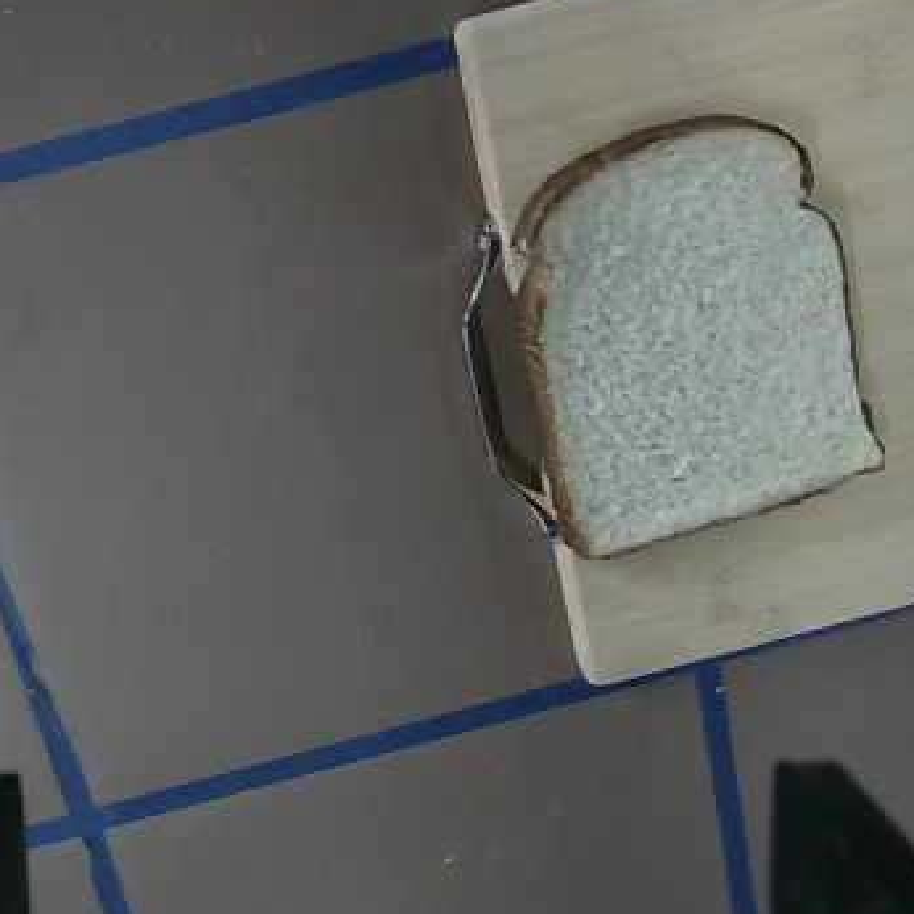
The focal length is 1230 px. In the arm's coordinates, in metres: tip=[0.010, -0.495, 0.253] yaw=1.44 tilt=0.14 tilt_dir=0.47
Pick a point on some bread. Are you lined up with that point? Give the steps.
Bread: at (682, 313)
Going straight down, the gripper lands at: (273, 356)
Error right in the picture ≈ 0.127 m
Error up in the picture ≈ 0.015 m
Picture right, in the arm's axes = (cos(yaw), sin(yaw)) = (cos(1.44), sin(1.44)) = (0.130, 0.991)
Picture up, in the arm's axes = (-sin(yaw), cos(yaw)) = (-0.991, 0.130)
Move = error right × picture right + error up × picture up = 0.127 × (0.130, 0.991) + 0.015 × (-0.991, 0.130) = (0.002, 0.128) m
Target = tip + move = (0.010, -0.495) + (0.002, 0.128) = (0.012, -0.367) m
Distance to move = √(0.002² + 0.128²) = 0.128 m
Lined up (within 0.02 m)? 0.128 ≥ 0.02, so no
